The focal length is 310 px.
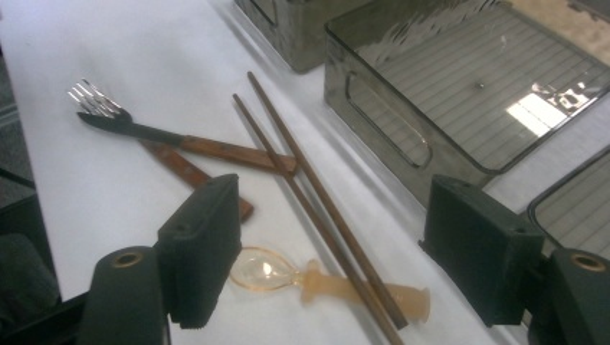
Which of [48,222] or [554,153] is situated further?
[554,153]

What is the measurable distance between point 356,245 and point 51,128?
0.28 m

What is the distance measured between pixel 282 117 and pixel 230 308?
0.526 ft

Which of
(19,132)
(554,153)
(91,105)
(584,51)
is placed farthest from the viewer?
(19,132)

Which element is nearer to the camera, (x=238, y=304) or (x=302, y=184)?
(x=238, y=304)

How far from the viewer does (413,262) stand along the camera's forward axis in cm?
21.7

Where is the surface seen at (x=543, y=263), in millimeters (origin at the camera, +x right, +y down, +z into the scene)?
(52, 20, 68)

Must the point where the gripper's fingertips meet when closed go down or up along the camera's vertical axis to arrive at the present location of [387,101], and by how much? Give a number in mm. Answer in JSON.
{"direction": "up", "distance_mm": 53}

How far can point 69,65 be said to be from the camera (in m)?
0.32

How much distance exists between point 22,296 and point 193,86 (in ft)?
0.76

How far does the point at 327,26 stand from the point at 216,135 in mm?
127

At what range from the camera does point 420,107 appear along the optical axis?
0.28 meters

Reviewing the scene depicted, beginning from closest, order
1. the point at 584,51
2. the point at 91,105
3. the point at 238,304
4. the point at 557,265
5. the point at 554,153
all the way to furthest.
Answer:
1. the point at 557,265
2. the point at 238,304
3. the point at 554,153
4. the point at 91,105
5. the point at 584,51

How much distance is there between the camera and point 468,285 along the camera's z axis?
8.0 centimetres

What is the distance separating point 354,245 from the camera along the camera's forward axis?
0.21 m

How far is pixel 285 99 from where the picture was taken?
0.29m

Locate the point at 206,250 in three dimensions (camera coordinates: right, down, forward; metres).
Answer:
(-0.022, 0.018, 0.072)

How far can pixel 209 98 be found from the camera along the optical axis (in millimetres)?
291

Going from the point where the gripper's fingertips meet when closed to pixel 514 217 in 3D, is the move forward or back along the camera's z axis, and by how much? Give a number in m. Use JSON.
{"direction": "back", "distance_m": 0.040}

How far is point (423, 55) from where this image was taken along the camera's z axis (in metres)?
0.31

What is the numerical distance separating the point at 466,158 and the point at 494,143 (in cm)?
11.7

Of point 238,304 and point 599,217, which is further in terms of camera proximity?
point 599,217

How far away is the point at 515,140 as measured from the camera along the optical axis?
262 mm

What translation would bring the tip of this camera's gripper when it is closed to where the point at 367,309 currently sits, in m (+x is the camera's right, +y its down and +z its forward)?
(0.032, 0.083, 0.091)

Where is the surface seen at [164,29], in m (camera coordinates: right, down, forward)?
(-0.153, -0.157, 0.339)

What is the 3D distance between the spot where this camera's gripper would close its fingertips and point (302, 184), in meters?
0.14

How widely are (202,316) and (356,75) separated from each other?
0.619ft
